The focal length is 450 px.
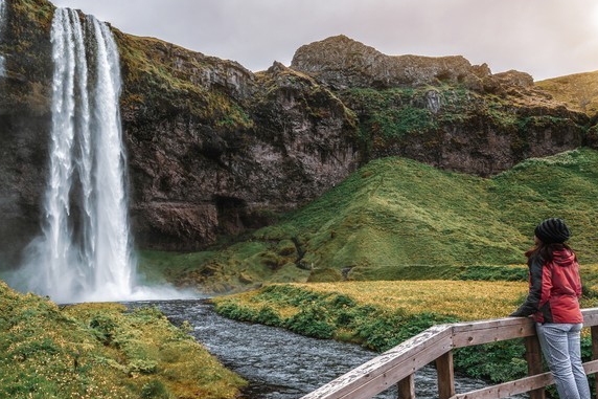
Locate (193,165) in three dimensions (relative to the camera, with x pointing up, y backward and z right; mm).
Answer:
(5213, -69642, -16896)

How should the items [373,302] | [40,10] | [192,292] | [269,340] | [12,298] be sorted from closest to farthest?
[12,298], [269,340], [373,302], [40,10], [192,292]

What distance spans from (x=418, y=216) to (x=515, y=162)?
34513mm

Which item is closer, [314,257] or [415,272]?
[415,272]

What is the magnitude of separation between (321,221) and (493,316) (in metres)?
55.0

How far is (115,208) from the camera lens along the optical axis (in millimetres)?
52617

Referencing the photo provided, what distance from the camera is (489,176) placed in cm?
8693

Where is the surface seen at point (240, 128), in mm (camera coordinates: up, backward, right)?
(11448, -74342, -10025)

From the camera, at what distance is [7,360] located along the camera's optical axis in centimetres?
918

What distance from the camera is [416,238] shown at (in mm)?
57565

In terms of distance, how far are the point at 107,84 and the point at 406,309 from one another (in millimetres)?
47071

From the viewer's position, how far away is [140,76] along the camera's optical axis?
193 ft

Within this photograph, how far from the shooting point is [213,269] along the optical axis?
208 ft

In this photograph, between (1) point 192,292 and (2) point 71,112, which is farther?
(1) point 192,292

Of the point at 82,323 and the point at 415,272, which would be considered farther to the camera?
the point at 415,272

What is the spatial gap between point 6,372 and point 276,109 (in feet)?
241

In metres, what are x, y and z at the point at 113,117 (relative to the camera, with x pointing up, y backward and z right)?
(10.27, -54.30, -23.48)

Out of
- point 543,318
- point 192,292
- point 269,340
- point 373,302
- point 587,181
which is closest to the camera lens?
point 543,318

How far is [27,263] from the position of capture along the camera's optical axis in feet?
161

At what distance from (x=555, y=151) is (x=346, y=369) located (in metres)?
87.6

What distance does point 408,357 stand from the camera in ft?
17.1

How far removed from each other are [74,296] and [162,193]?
77.4 feet
